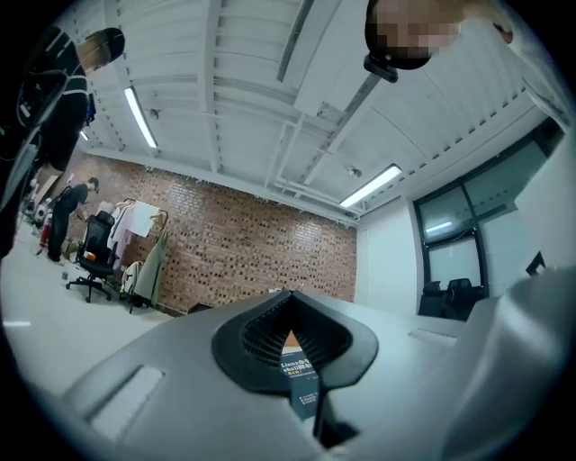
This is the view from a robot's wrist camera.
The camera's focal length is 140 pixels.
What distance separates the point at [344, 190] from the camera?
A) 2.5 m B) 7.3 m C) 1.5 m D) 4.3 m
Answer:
A
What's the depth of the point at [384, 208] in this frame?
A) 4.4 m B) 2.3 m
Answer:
B
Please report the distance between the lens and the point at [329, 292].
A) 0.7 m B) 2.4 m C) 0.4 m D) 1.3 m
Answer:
B
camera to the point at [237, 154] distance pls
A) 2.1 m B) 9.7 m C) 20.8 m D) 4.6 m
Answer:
A
